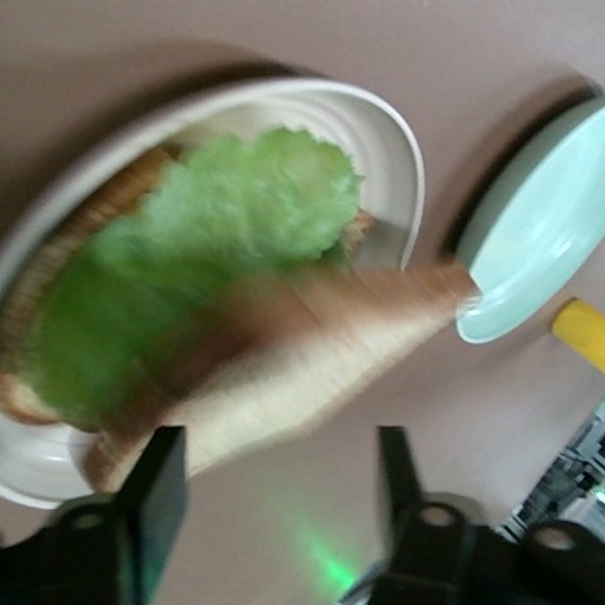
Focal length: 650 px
Report the top slice at (316, 358)'s offset above or below the gripper's aim line in the tool frame.
Answer: up 0.018 m
What's the along-axis gap between the gripper tips and the top slice at (316, 358)?
a: 0.011 m
b: 0.025 m
Answer: b: 0.025 m
Before approaching the lettuce at (199, 241), how far must I move horizontally and vertically to be lined up?
a: left 0.025 m and up 0.052 m
b: right 0.025 m and up 0.052 m
c: right 0.025 m and down 0.052 m
d: left 0.025 m and down 0.052 m
Answer: a: left 0.025 m and up 0.052 m
